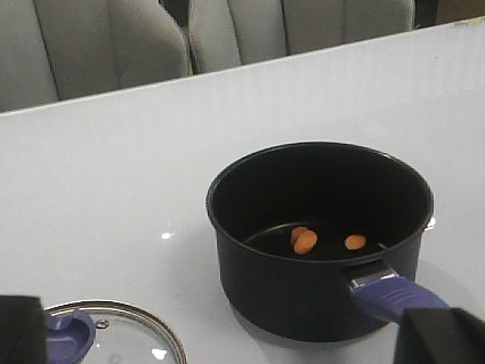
Operator: Measure the width of the pot located at [333, 292] from the image. Report lengths in meters.
Robot: 0.148 m
Operator: What's the distance to the pot located at [333, 292] from the camera position? Report lengths in meters.
Robot: 0.375 m
